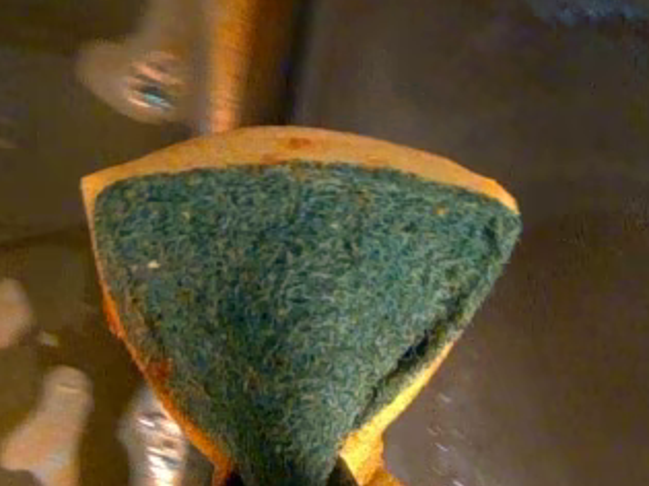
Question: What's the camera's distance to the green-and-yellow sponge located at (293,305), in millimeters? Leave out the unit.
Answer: 82

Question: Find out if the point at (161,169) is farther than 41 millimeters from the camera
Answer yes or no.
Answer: yes

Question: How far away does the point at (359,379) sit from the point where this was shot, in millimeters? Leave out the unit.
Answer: 84

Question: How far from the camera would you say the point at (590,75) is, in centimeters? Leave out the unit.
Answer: 22.4

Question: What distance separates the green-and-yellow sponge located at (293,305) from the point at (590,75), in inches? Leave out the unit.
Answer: 7.1

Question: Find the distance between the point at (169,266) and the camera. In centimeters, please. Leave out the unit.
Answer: 8.4

